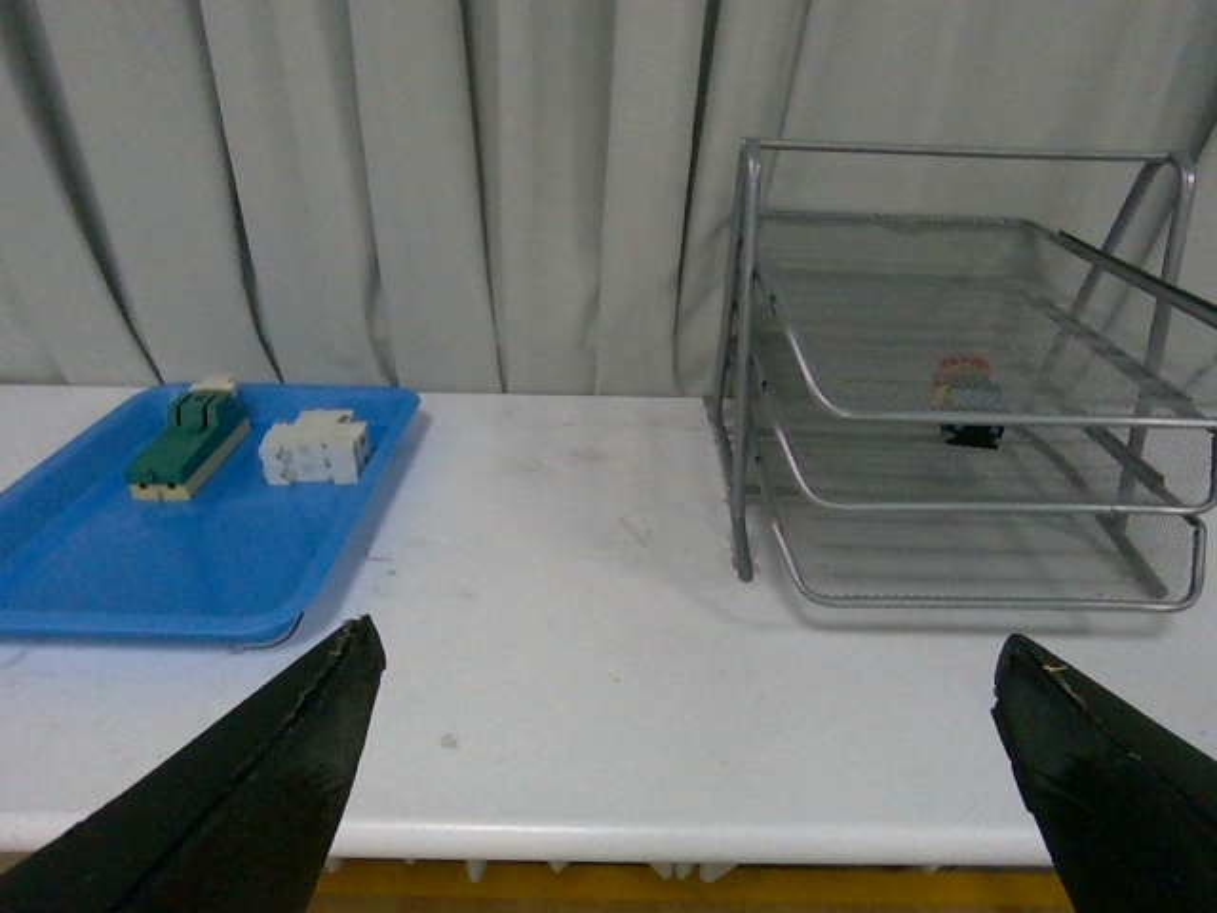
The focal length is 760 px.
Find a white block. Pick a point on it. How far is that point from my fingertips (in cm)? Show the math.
Where the fingertips would meet: at (674, 628), depth ~ 10.2 cm
White block: at (312, 449), depth ~ 60.5 cm
Forward = object depth - fingertip depth = 60.5 - 10.2 = 50.3 cm
Right of the fingertips ~ -24.5 cm
Down from the fingertips ~ -3.6 cm
Distance = sqrt(forward**2 + right**2 + down**2) = sqrt(50.3**2 + (-24.5)**2 + (-3.6)**2) = 56.1 cm
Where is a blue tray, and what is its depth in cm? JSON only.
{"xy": [113, 569], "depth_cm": 52.0}
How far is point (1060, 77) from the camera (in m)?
0.58
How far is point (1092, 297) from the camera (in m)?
0.59
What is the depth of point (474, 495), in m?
0.60
